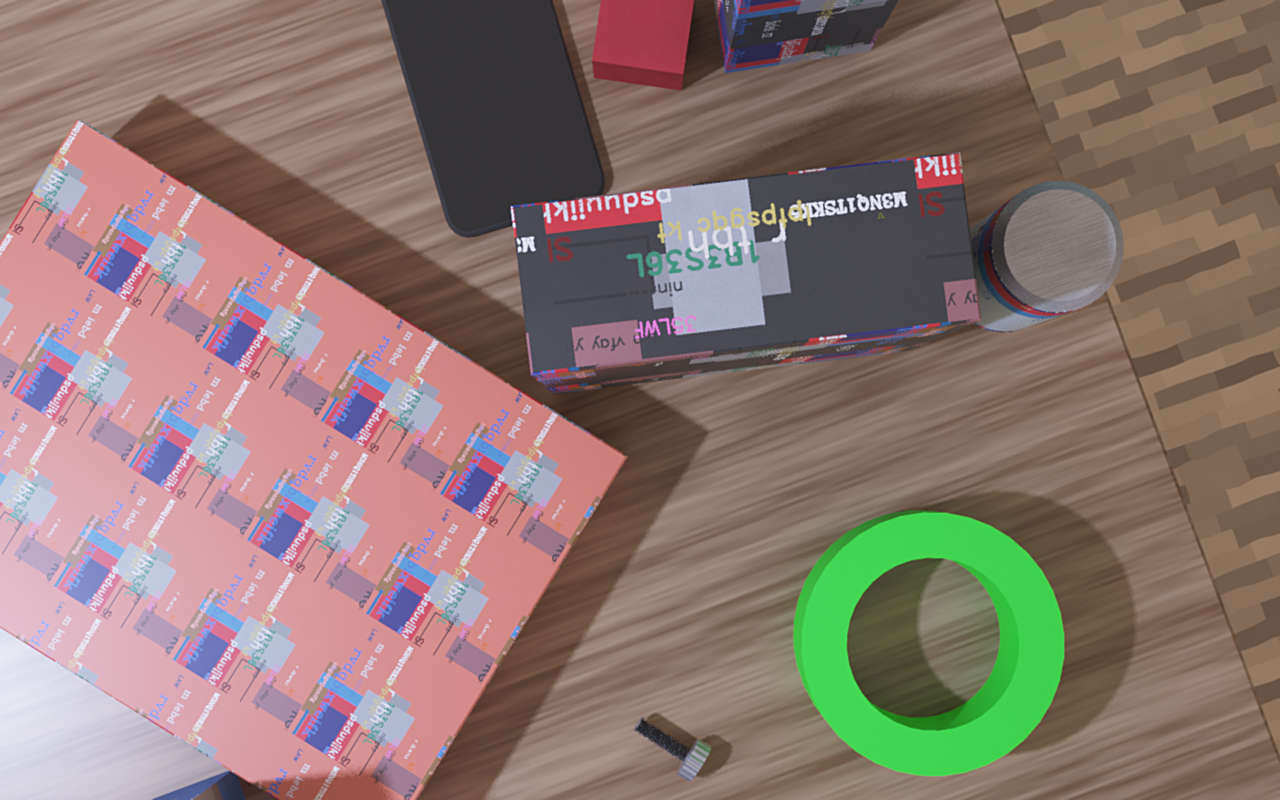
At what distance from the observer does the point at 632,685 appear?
96.0cm

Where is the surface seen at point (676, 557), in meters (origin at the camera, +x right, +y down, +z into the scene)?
(0.017, 0.073, 0.962)

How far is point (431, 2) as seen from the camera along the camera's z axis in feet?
3.16

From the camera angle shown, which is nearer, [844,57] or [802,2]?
[802,2]

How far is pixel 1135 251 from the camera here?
1.90m

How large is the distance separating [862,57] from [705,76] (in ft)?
0.24

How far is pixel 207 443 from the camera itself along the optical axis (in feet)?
2.98

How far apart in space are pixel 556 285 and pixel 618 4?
21.2 centimetres

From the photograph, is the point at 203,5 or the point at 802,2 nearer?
the point at 802,2

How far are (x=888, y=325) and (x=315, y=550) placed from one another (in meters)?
0.29

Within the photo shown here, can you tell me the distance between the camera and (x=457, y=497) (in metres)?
0.91

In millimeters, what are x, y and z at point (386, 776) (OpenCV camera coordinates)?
(-110, 164, 903)

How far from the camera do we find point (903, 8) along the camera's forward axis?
97.1 cm

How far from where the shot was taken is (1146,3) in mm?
1903

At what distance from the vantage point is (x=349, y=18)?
970 millimetres

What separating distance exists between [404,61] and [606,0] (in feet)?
0.33

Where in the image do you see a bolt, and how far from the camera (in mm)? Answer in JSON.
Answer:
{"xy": [676, 748], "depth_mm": 946}

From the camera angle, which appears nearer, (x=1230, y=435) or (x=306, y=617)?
(x=306, y=617)
